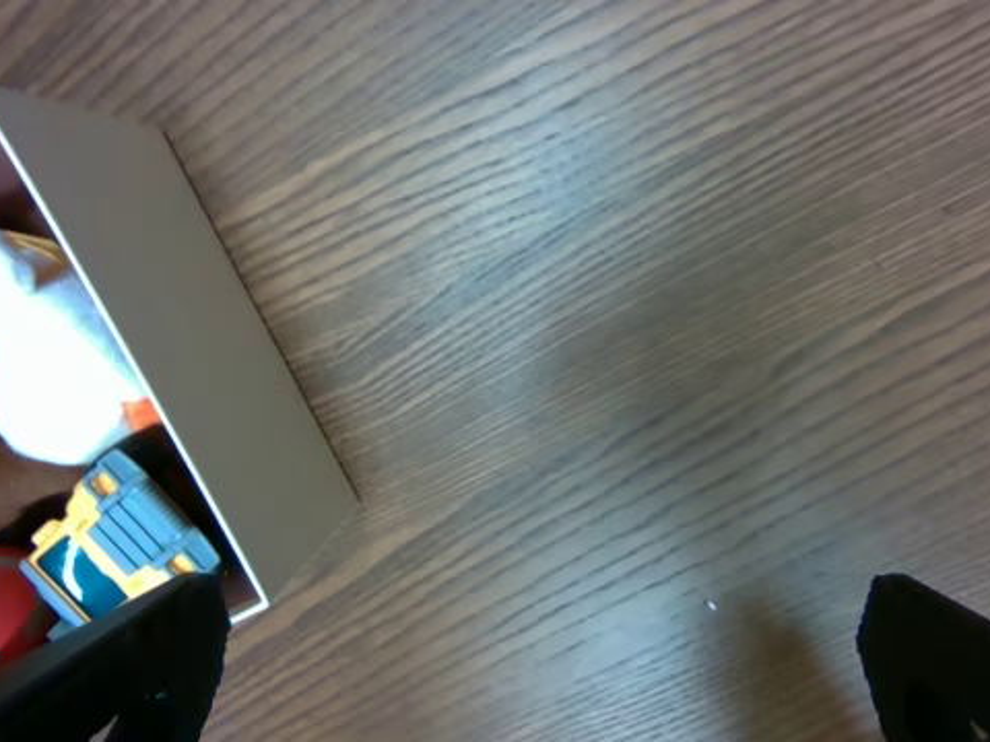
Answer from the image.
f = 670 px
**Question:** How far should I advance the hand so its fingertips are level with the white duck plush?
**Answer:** ~15.3 centimeters

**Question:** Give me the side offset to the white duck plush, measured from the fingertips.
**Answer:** left: 19.0 centimeters

